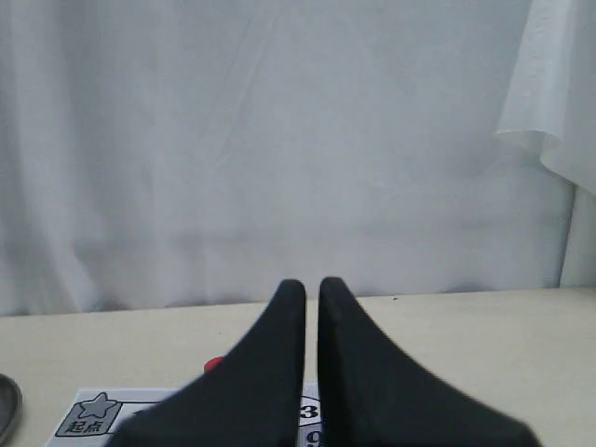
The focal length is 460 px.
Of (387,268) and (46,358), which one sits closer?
(46,358)

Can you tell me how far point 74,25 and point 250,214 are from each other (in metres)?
0.36

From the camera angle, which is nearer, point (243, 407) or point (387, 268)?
point (243, 407)

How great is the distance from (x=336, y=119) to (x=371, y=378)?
0.62m

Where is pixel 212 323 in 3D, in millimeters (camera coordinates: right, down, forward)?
(-126, 177, 688)

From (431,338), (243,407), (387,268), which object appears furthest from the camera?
(387,268)

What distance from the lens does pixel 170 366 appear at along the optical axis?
1.911 feet

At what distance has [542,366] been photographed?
54.5 cm

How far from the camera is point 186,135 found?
68.0 cm

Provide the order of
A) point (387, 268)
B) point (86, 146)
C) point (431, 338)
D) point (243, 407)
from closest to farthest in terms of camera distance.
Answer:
point (243, 407) → point (431, 338) → point (86, 146) → point (387, 268)

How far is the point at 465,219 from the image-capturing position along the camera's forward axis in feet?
2.36

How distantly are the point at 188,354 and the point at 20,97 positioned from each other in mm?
435

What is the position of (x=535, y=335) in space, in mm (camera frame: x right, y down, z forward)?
(314, 173, 612)

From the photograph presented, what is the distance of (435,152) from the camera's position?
69.0 centimetres

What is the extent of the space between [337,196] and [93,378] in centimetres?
40.8

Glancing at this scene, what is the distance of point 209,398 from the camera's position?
6.3 cm

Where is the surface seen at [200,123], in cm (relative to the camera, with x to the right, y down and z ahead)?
(-14.1, -12.0, 67.5)

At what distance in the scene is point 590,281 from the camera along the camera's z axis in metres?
0.75

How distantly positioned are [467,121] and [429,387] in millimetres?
671

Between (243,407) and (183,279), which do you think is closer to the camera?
(243,407)

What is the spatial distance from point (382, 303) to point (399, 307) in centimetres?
3.0

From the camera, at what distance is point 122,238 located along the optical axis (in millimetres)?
723

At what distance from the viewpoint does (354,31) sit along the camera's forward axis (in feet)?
2.10
